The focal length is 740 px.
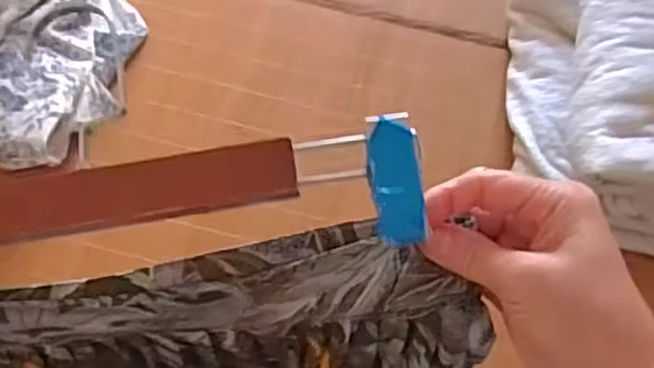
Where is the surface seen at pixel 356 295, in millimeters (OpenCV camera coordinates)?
(14, 53, 356)

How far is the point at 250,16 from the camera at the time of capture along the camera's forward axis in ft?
4.04

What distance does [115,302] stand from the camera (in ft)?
1.16

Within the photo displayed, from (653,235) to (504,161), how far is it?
0.23 metres

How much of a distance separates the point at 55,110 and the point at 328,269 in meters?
0.77

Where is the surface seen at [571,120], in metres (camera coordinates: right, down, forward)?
(0.332, -0.086, 1.013)

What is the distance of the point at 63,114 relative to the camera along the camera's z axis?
1.01m

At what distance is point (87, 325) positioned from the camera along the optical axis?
0.36m

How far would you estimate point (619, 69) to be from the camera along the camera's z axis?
100.3cm

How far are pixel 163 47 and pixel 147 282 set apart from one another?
85.3 cm

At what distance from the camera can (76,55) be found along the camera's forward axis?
1079mm

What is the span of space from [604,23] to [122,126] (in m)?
0.69

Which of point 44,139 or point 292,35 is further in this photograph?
point 292,35

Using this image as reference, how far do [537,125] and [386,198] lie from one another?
32.70 inches

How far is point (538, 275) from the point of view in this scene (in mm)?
326

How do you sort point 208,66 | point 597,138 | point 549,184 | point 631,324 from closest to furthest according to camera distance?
1. point 631,324
2. point 549,184
3. point 597,138
4. point 208,66

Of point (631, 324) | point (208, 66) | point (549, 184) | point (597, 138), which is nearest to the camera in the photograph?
point (631, 324)

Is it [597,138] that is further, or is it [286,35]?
[286,35]

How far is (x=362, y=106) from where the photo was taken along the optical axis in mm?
1179

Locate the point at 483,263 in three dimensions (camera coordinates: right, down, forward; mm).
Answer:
(71, 36, 340)

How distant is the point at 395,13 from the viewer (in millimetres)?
1238

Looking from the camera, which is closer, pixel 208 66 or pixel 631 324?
pixel 631 324

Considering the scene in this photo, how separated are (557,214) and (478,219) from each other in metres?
0.04
